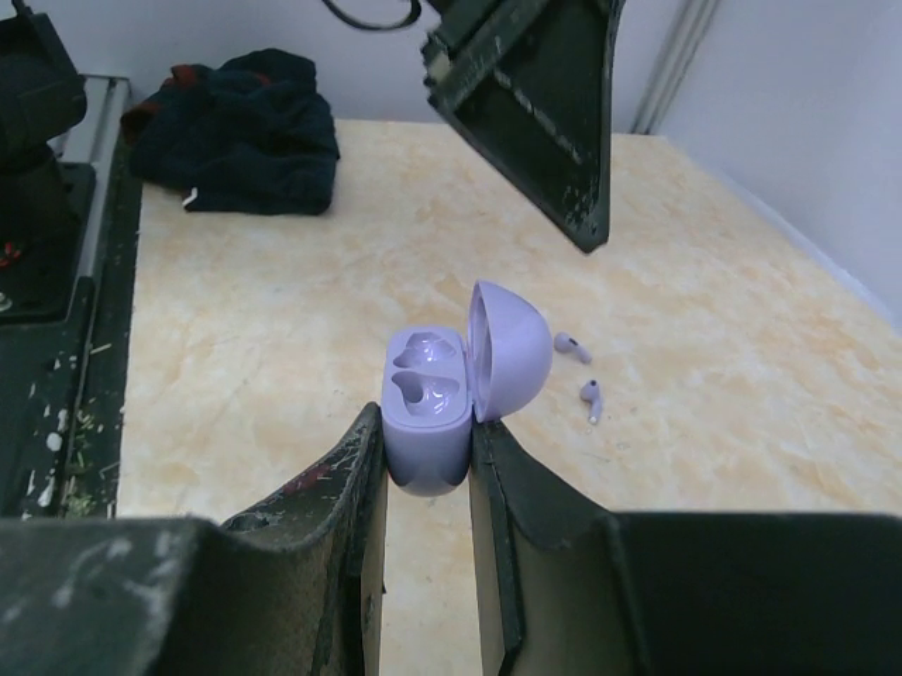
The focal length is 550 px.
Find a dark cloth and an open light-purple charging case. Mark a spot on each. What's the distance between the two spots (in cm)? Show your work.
Dark cloth: at (247, 134), depth ≈ 49.8 cm
Open light-purple charging case: at (426, 399), depth ≈ 12.5 cm
Gap in the image plane ≈ 27.0 cm
Depth gap = 49.8 − 12.5 = 37.3 cm
Straight-line distance = √(gap in the image plane² + depth gap²) = √(27.0² + 37.3²) = 46.0 cm
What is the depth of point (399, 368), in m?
0.132
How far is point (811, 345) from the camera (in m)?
0.516
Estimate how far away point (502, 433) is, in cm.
12.2
